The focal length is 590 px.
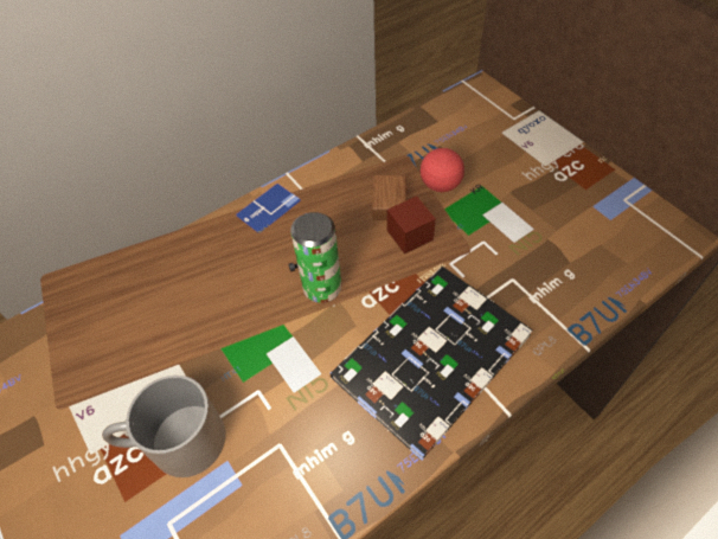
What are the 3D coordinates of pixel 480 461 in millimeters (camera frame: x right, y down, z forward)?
(276, 436, 1349)

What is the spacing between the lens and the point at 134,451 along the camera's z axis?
0.693 m

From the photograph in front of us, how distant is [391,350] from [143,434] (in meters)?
0.299

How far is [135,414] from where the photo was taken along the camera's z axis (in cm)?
64.2

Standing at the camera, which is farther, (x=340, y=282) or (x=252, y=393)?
(x=340, y=282)

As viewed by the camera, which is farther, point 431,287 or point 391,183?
point 391,183

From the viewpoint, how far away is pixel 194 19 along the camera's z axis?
105.6 cm

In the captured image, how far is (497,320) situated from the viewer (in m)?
0.754

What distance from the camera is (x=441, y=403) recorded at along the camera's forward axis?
2.281 feet

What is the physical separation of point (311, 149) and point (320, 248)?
0.838 m

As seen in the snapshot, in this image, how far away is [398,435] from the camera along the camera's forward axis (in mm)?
676

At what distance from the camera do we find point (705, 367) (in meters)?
1.453

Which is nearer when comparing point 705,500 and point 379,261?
point 705,500

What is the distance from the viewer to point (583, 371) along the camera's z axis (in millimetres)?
1316

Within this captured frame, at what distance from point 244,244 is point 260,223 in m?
0.043

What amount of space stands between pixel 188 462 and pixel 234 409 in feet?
0.297

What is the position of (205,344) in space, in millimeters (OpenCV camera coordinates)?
(-198, 96, 768)
